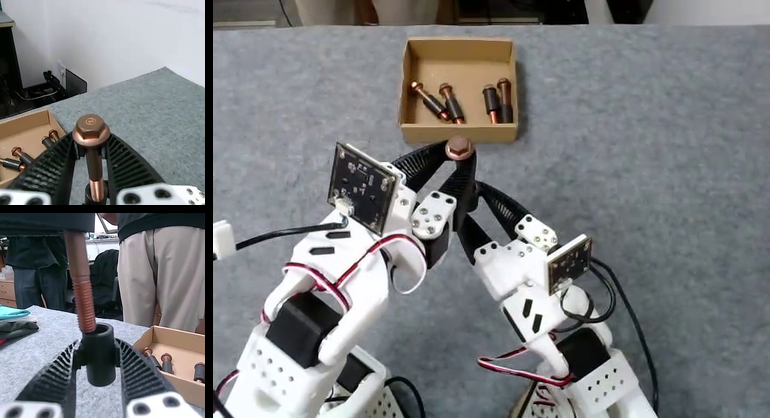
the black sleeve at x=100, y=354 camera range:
12.1 cm
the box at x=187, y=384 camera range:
26.8 cm
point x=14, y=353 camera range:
45.5 cm
